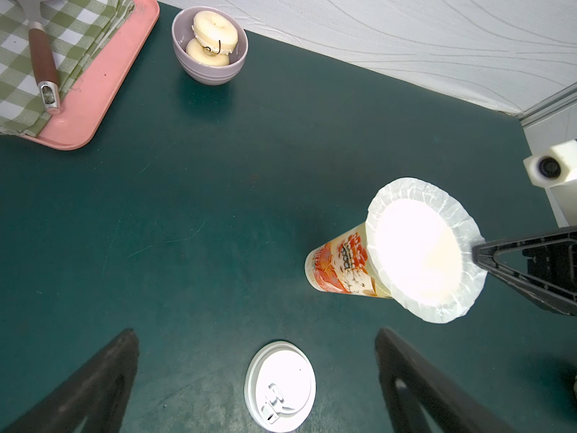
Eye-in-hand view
how far to the white lid seen at [280, 379] from the fingertips
Answer in cm. Tell me briefly. 24.7 centimetres.
